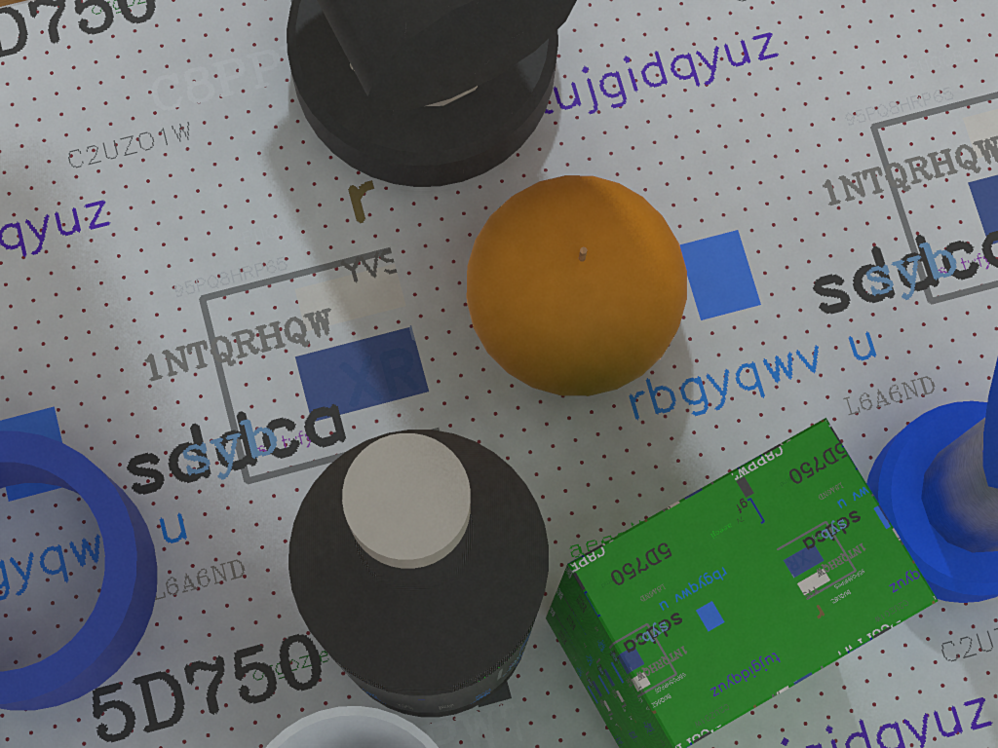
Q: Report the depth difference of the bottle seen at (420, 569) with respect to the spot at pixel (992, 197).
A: -0.312 m
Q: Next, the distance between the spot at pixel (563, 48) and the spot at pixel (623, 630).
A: 0.308 m
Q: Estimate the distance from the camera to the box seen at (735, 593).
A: 0.580 m
